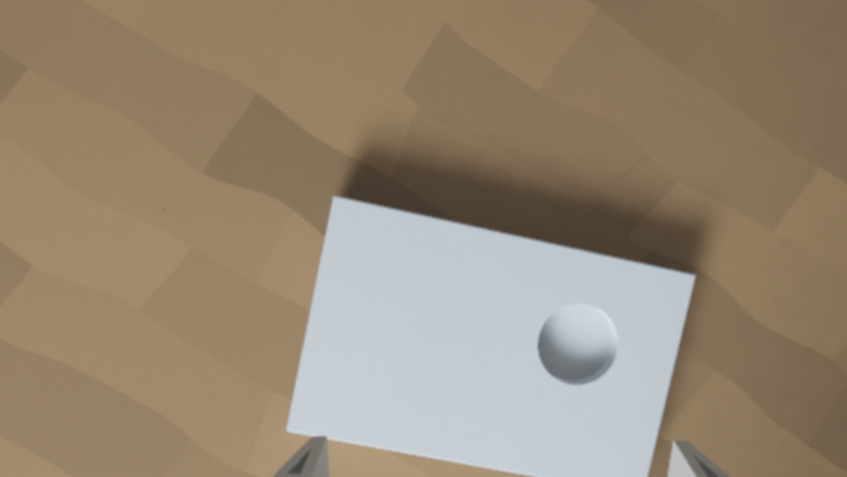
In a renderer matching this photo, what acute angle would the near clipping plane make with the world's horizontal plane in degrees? 1
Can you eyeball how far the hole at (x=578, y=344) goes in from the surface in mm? 7
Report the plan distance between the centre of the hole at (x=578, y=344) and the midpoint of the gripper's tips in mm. 36
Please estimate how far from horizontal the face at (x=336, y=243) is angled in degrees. 0
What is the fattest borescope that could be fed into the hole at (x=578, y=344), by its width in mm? 27
